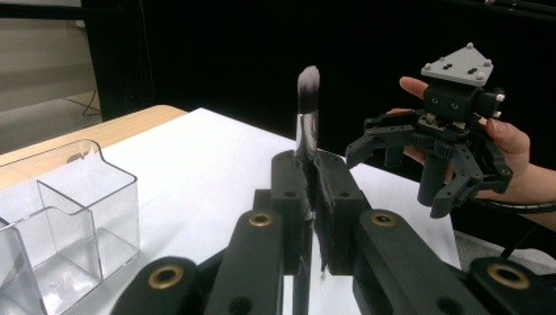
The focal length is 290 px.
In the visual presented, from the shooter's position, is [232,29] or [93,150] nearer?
[93,150]

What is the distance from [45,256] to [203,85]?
120.5 cm

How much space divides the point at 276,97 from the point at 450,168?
3.102 feet

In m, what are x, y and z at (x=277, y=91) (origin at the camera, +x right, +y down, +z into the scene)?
(-0.004, -0.277, 1.185)

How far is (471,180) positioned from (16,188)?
34.4 centimetres

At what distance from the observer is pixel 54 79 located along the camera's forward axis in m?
1.395

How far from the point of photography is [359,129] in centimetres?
113.1

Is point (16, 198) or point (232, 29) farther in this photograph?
point (232, 29)

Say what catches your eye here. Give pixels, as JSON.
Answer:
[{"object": "brush", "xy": [307, 112]}]

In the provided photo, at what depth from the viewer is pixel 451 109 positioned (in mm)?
261

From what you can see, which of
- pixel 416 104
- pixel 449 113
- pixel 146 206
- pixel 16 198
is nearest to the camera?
pixel 16 198

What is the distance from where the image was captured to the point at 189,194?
360 mm

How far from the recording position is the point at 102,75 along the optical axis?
1206mm

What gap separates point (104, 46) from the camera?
45.22 inches

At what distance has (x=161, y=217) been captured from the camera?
0.318 meters

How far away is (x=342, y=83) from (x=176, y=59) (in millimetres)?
763

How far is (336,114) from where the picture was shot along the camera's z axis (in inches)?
44.90

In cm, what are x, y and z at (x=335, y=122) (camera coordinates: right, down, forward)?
(23.0, -14.2, 115.7)
